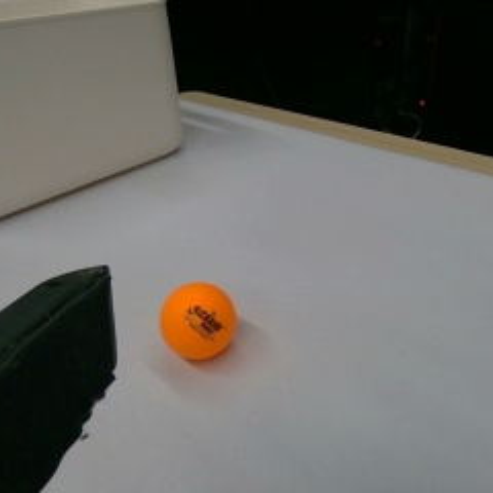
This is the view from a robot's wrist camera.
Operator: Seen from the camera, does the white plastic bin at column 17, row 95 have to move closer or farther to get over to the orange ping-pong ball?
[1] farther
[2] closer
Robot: 2
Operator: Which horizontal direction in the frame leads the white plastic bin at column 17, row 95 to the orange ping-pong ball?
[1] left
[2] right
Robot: 2
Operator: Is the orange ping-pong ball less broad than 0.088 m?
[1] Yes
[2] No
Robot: 1
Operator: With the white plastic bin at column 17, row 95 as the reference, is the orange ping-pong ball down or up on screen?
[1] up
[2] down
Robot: 2
